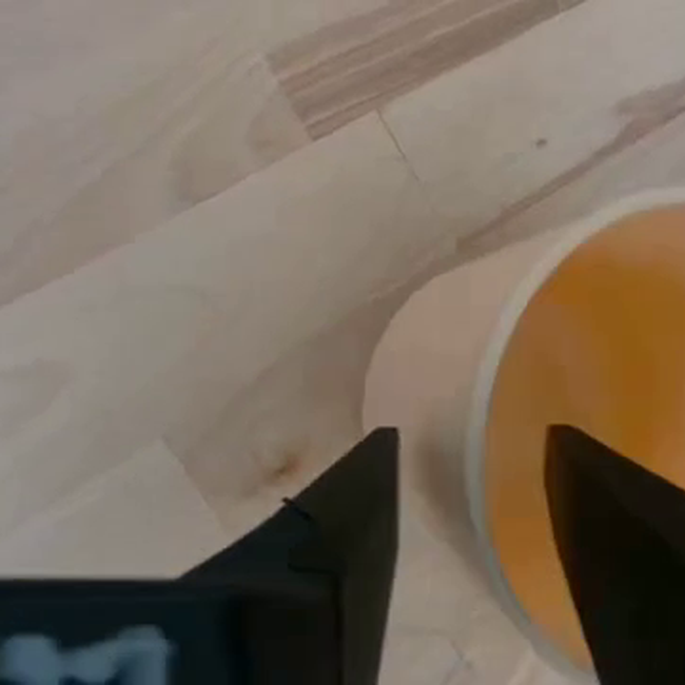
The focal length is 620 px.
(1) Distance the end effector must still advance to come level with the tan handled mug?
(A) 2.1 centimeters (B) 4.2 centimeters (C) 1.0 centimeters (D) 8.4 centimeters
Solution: B
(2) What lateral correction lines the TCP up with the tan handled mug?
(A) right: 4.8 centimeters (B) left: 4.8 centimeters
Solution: A
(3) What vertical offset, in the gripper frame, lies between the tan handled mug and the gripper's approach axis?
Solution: Up: 0.8 centimeters
